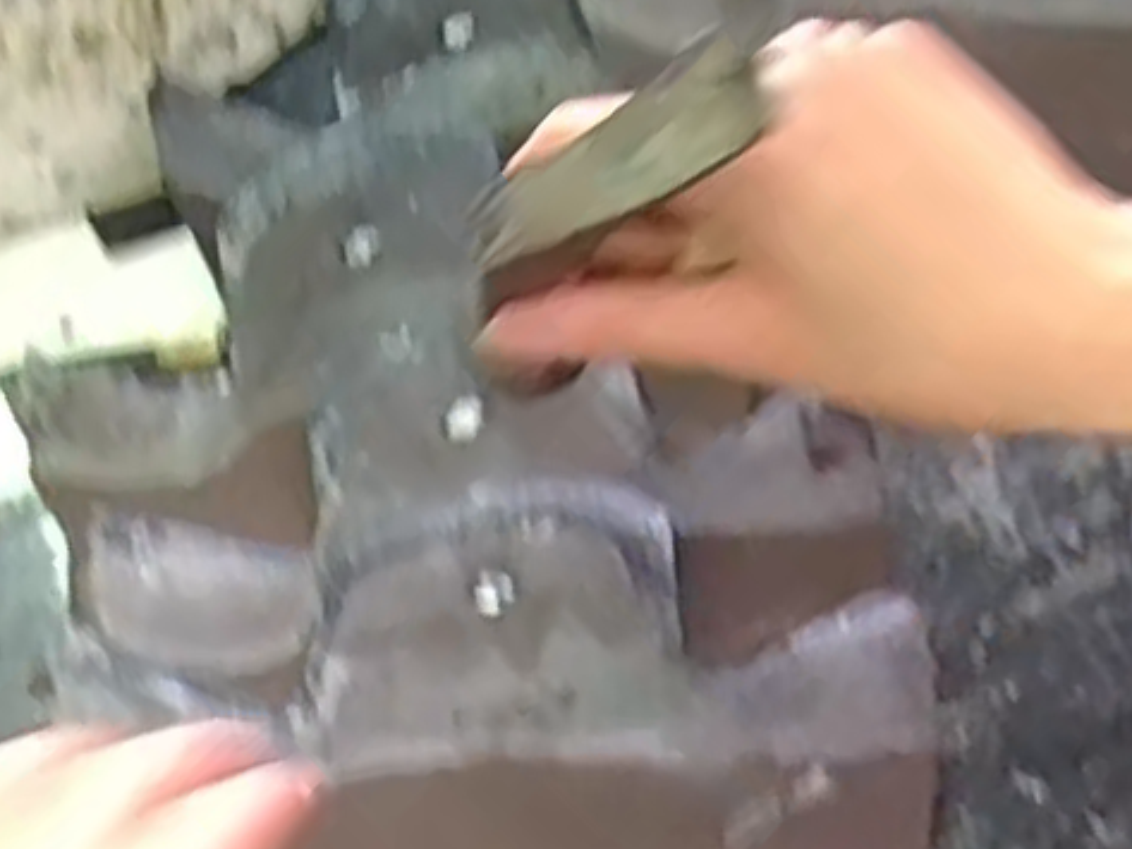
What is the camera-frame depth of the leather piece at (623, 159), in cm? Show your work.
Edge pixels: (477, 271), (759, 68)
Physical size across the line of sight ≈ 6.1 cm
Size in pixels = √((759 - 477)² + (271 - 68)²) = 347 px
Focal length ≈ 1510 px
Distance from the camera = focal length × physical size / size in pixels = 1510 × 6.1 / 347 = 26.5 cm
